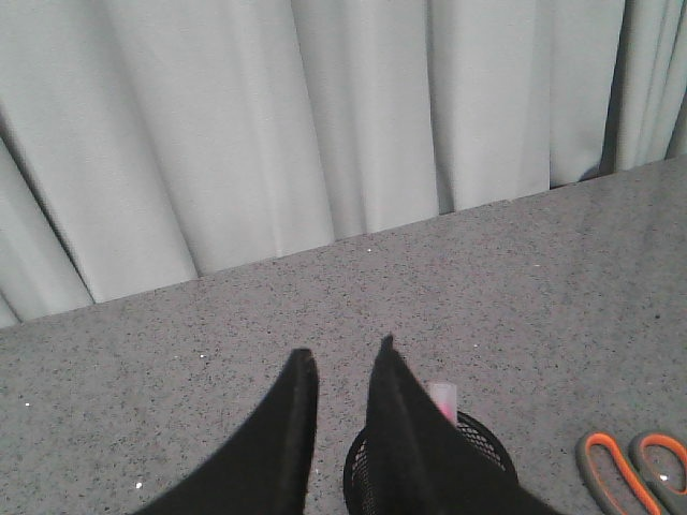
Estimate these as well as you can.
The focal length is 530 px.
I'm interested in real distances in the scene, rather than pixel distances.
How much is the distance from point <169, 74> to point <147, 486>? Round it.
That's roughly 35 cm.
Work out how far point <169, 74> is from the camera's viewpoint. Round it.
That's 49 cm.
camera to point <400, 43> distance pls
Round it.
Somewhere near 52 cm.
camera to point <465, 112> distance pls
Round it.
About 58 cm from the camera.
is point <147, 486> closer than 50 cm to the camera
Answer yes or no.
yes
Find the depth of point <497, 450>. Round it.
Roughly 29 cm from the viewpoint.
